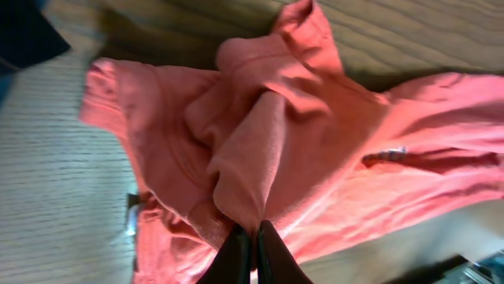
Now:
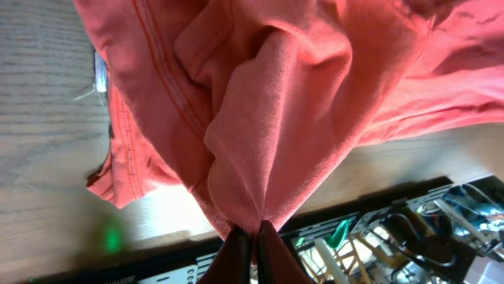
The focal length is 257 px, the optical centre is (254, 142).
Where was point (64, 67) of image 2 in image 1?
[104, 220]
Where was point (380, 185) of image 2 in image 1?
[391, 275]
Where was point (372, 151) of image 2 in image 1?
[373, 244]
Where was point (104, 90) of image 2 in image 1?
[133, 233]
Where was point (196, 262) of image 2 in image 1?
out of view
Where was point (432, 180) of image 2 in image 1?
[447, 260]
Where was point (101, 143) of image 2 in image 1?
[125, 274]
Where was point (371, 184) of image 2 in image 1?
[381, 275]
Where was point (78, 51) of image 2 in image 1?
[116, 207]
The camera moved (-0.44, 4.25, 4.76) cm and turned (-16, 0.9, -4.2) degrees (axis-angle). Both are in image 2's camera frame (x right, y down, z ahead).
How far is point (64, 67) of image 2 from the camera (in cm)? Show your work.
In image 1: (104, 220)
Lens distortion: small
Corrected for the turn = (104, 220) rotated by (16, -0.9, 4.2) degrees = (102, 136)
Disparity in y = 136 - 67 = 69 px
Pixels from centre = 136 - 142 = -6 px
Depth = (focal length * move down - pixels from centre * move ahead) / disparity = (257 * 4.25 - (-6) * 4.76) / 69 = (1092.25 - (-28.56)) / 69 = 1120.81 / 69 = 16.2 cm
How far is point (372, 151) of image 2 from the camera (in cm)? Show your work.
In image 1: (373, 244)
Lens distortion: small
Corrected for the turn = (373, 244) rotated by (16, -0.9, 4.2) degrees = (355, 175)
Disparity in y = 175 - 151 = 24 px
Pixels from centre = 175 - 142 = 33 px
Depth = (focal length * move down - pixels from centre * move ahead) / disparity = (257 * 4.25 - 33 * 4.76) / 24 = (1092.25 - 157.08) / 24 = 935.17 / 24 = 39.0 cm
